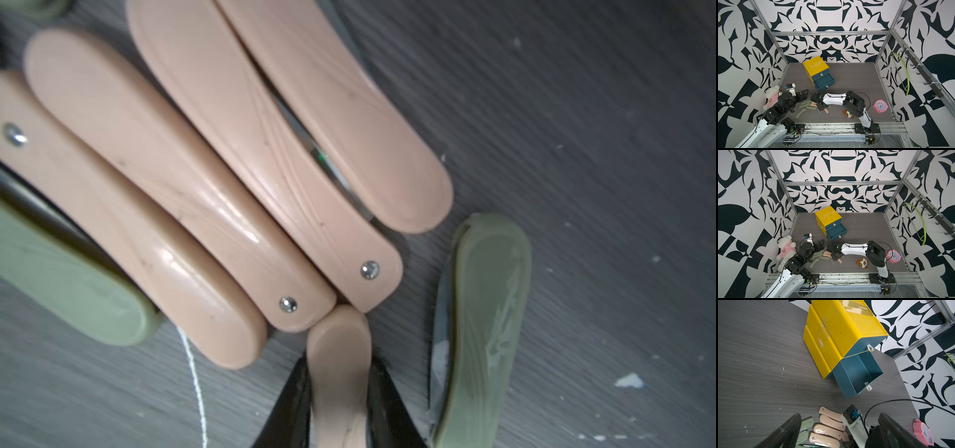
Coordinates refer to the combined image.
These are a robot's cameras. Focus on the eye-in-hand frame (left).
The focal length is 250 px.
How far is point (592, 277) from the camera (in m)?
0.09
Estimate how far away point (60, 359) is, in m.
0.09
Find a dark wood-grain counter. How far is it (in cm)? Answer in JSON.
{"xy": [600, 155], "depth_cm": 7.6}
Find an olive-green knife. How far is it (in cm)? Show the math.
Position in the image: (484, 330)
Edge pixels: (434, 324), (517, 341)
Size in pixels = √((517 − 434)² + (341 − 324)²) = 85 px
Real size ≈ 3.0 cm
Depth = focal length × real size ÷ size in pixels = 250 × 3.0 ÷ 85 = 8.8 cm
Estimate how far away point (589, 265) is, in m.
0.09
